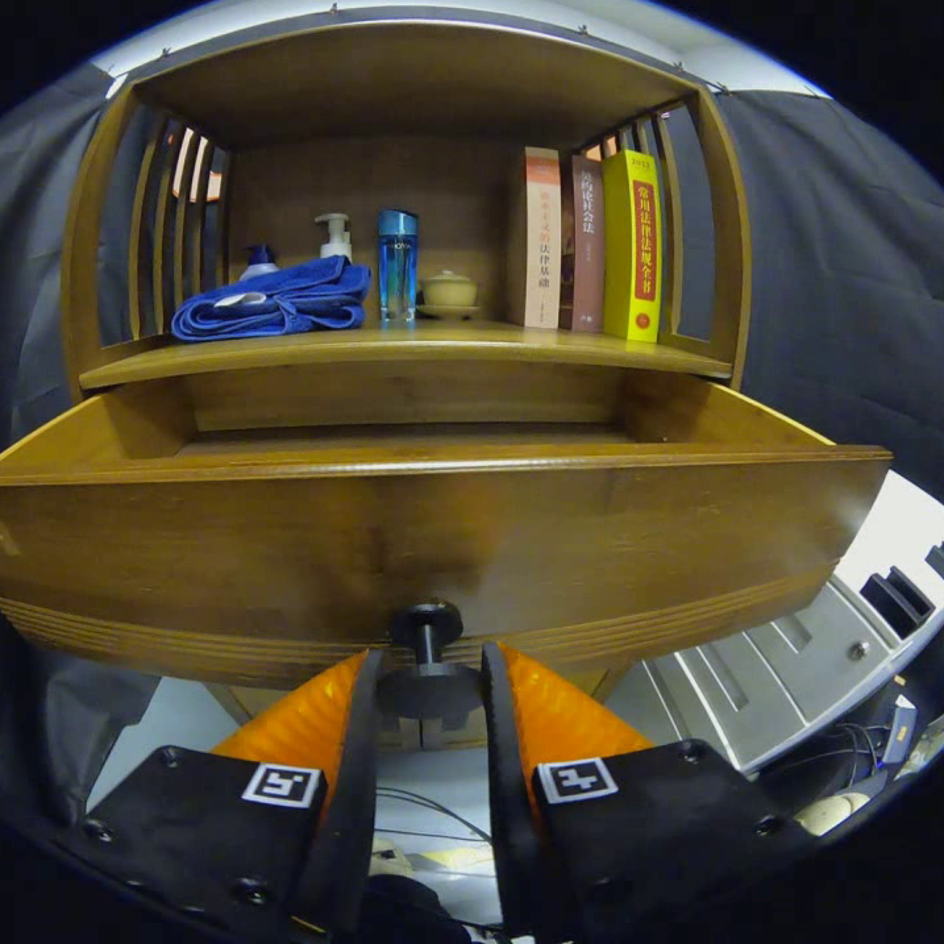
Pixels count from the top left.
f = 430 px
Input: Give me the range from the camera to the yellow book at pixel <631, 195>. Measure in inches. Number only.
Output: 12.7
